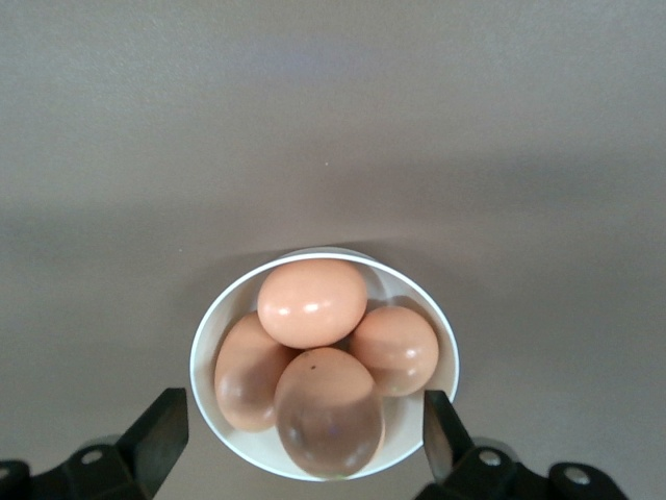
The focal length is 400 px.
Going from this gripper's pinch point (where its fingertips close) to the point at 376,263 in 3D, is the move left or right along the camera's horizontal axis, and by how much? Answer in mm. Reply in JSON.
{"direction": "right", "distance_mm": 29}

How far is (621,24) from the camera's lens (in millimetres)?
178

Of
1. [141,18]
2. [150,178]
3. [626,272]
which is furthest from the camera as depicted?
[626,272]

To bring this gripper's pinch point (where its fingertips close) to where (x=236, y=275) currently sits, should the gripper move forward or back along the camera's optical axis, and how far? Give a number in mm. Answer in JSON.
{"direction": "forward", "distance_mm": 49}

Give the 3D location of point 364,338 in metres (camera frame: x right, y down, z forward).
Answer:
(0.013, 0.040, 0.186)

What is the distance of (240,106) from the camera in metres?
0.186

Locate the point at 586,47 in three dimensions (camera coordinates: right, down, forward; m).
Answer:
(0.114, -0.093, 0.181)

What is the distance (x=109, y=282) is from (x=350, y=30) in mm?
174

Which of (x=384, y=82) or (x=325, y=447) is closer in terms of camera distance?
(x=325, y=447)

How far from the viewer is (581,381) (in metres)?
0.238

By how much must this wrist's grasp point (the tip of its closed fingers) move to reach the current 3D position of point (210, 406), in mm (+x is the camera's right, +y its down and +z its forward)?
(-47, 12, 23)

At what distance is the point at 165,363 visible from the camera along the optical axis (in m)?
0.230

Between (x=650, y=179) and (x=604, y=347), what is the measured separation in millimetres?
96

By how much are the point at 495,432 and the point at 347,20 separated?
24.5cm

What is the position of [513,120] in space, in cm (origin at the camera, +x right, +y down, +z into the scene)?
(8.5, -6.2, 19.0)

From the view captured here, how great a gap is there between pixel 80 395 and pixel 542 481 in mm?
245

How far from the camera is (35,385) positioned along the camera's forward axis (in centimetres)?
23.3

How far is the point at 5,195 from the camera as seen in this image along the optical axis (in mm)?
197

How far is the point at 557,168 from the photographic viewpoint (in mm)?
198

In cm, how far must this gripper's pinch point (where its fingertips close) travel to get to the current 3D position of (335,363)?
1.8

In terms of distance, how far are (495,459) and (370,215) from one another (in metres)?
0.126

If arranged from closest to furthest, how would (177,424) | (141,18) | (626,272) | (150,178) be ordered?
(177,424) → (141,18) → (150,178) → (626,272)

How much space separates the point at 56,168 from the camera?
19.4cm

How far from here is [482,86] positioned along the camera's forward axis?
185mm

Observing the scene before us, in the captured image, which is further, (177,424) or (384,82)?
(384,82)

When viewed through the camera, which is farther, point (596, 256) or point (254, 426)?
point (596, 256)
